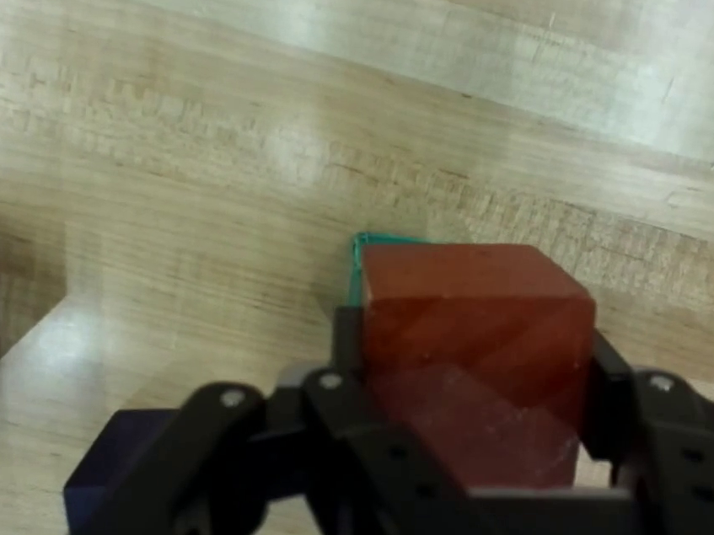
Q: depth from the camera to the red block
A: 0.136m
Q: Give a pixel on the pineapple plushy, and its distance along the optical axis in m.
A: no pineapple plushy in this image
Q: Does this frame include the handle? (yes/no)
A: no
